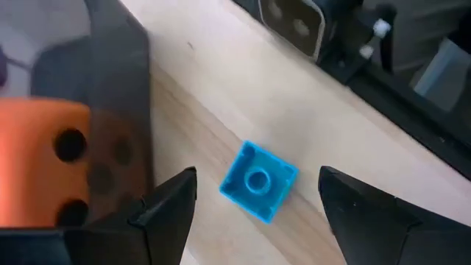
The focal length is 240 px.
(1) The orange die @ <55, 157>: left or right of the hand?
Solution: left
